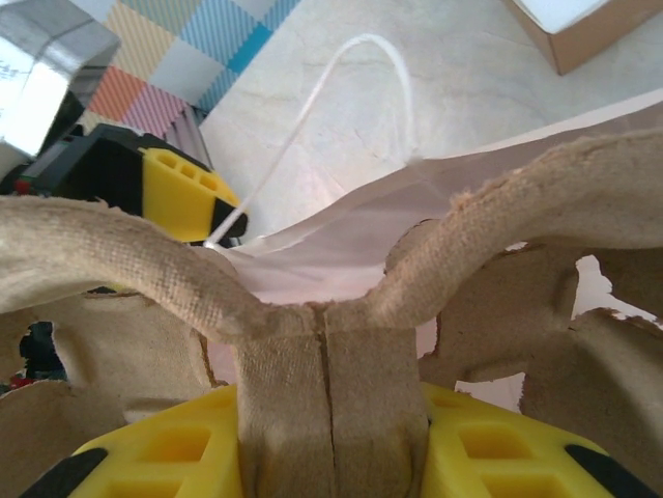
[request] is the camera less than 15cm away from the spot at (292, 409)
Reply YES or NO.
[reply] YES
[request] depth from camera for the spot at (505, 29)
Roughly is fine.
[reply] 37cm
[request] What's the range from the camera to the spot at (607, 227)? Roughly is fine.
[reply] 8cm
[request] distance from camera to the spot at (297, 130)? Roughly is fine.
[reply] 50cm
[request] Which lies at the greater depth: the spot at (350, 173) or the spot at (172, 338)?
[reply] The spot at (350, 173)
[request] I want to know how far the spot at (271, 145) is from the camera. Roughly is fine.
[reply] 53cm
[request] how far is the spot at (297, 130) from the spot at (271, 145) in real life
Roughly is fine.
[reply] 5cm
